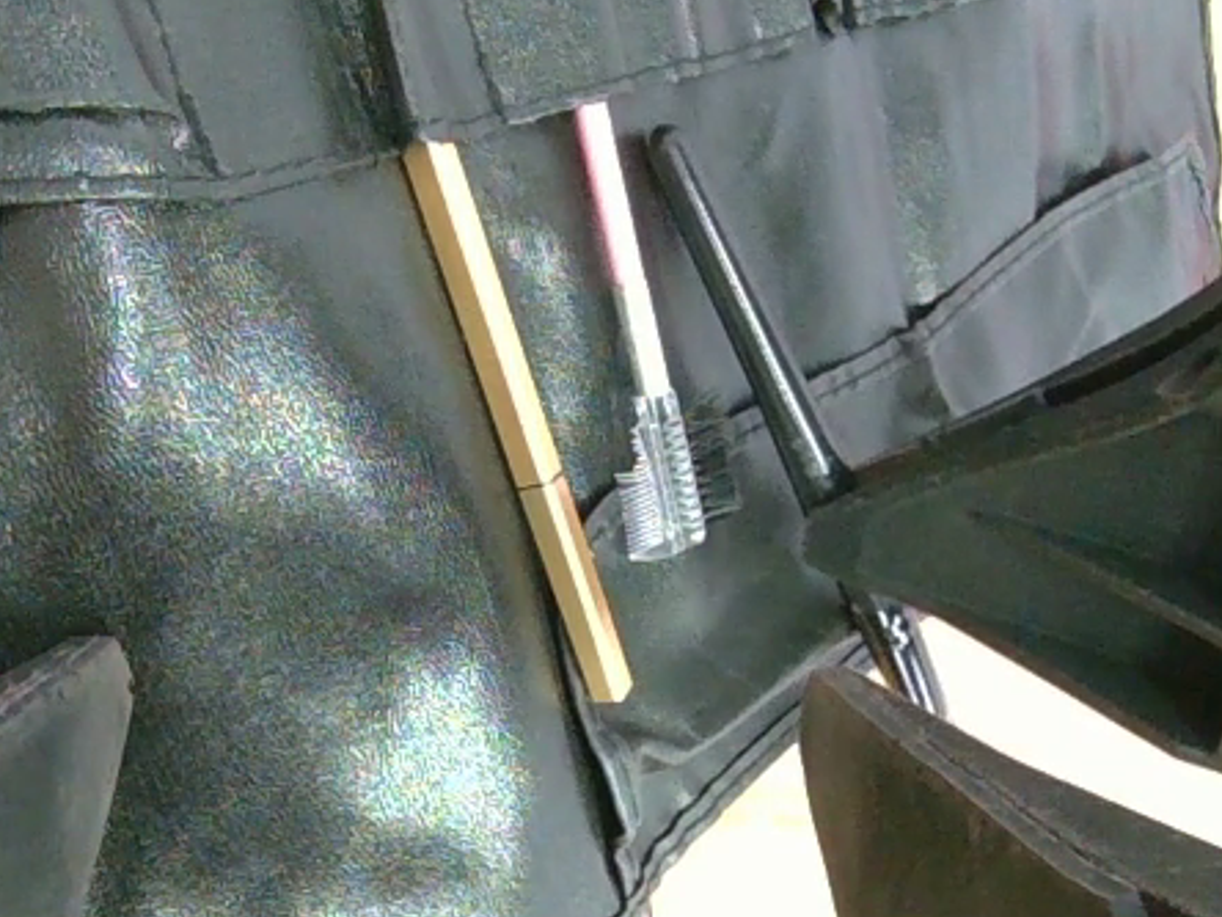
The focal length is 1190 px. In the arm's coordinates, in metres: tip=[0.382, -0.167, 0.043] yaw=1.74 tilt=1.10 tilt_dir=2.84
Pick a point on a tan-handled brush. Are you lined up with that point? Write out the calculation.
Tan-handled brush: pixel (430, 163)
Where the gripper would land if lowered vertically: (324, 668)
Error right in the picture ≈ 0.013 m
Error up in the picture ≈ 0.075 m
Picture right, in the arm's axes = (cos(yaw), sin(yaw)) = (cos(1.74), sin(1.74)) = (-0.168, 0.986)
Picture up, in the arm's axes = (-sin(yaw), cos(yaw)) = (-0.986, -0.168)
Move = error right * picture right + error up * picture up = 0.013 * (-0.168, 0.986) + 0.075 * (-0.986, -0.168) = (-0.076, 0.000) m
Target = tip + move = (0.382, -0.167) + (-0.076, 0.000) = (0.306, -0.167) m
Length of the move = sqrt((-0.076)^2 + 0.000^2) = 0.076 m
Lined up (within 0.02 m)? 0.076 >= 0.02, so no
